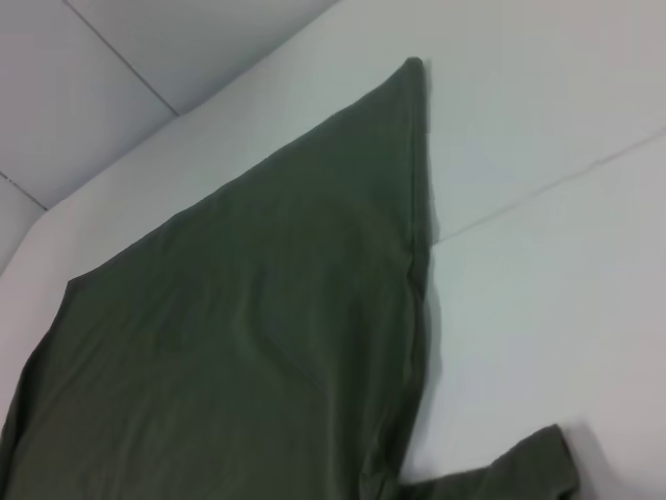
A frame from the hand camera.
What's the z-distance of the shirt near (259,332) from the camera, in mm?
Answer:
469
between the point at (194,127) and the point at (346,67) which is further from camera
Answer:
point at (194,127)
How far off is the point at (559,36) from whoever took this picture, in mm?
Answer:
483
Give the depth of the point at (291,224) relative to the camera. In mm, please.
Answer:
551
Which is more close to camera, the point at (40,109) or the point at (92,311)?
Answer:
point at (92,311)
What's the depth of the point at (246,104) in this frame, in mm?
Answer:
880
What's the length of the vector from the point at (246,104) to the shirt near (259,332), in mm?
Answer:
495
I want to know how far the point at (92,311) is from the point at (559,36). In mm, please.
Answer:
550
